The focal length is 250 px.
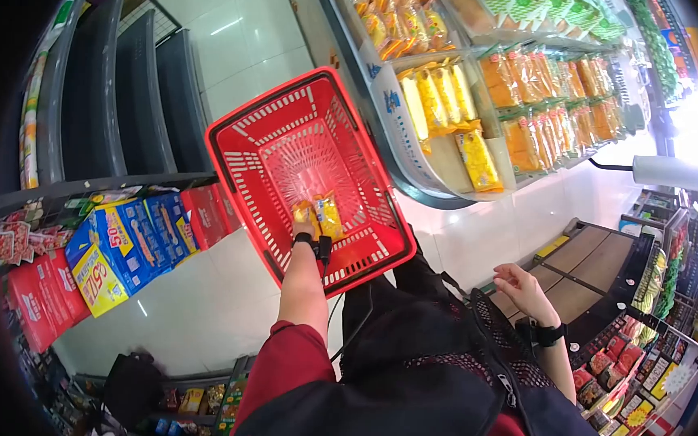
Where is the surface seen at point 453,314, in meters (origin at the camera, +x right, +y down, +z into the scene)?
(0.155, 0.146, 0.331)

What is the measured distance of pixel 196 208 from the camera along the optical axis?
81.2 cm

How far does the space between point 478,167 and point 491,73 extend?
199 mm

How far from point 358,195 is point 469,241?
1.02m

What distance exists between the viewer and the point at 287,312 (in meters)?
0.32

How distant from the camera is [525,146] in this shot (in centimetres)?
38.0

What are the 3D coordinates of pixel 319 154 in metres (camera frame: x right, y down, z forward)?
(-0.093, -0.196, 0.751)

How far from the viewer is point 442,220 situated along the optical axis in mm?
1371

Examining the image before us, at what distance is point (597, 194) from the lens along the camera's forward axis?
1.63 metres

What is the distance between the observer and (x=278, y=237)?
2.016 feet

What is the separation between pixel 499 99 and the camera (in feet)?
1.24

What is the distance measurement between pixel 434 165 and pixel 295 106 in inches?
14.30

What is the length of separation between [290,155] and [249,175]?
18.4 cm

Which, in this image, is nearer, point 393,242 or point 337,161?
point 393,242

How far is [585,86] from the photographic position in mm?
373

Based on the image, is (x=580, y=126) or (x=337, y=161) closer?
(x=580, y=126)

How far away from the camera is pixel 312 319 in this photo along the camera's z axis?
31.5 centimetres

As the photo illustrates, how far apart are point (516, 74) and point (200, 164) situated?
1243 millimetres

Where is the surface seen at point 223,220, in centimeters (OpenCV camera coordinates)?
(-56.5, 1.2, 102.1)

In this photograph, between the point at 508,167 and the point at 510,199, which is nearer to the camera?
the point at 508,167

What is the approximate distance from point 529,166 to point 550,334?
1.065 ft
